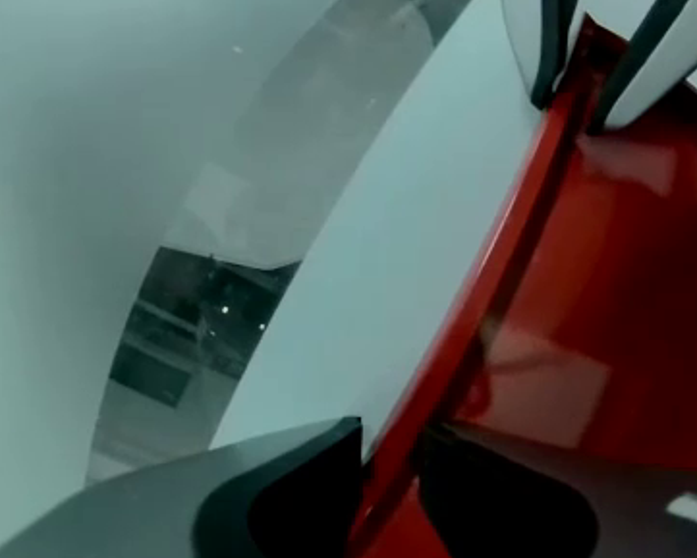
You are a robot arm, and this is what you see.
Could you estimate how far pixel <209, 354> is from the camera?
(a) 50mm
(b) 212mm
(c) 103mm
(c)
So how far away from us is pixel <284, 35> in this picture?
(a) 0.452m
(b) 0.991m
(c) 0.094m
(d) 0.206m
(c)
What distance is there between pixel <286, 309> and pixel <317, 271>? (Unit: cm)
1.8cm
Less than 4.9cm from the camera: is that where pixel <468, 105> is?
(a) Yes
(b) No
(b)
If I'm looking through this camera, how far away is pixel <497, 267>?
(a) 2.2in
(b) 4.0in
(b)
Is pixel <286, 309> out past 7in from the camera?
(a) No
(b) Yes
(a)
